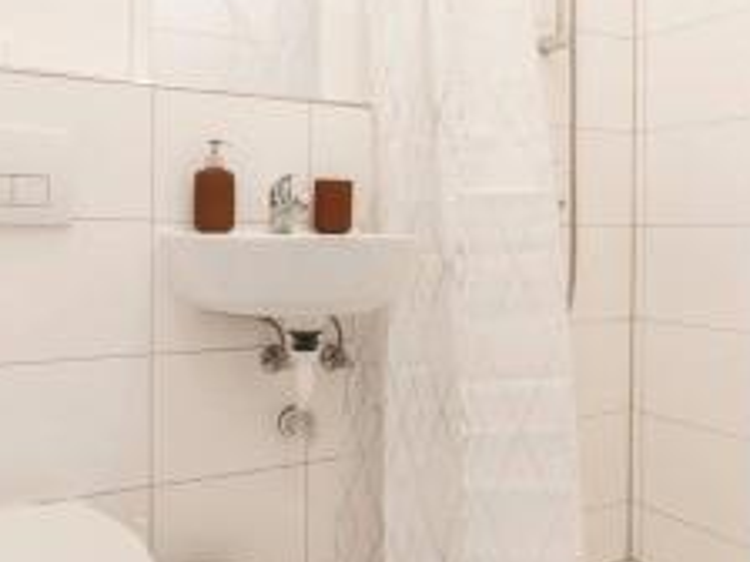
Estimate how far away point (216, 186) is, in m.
1.50
